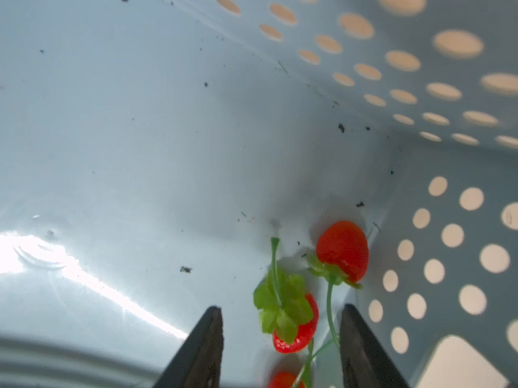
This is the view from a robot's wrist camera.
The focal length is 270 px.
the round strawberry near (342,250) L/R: Right.
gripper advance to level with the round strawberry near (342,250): 1.5in.
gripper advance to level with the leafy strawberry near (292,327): 0.6in.
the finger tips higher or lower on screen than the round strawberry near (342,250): Lower.
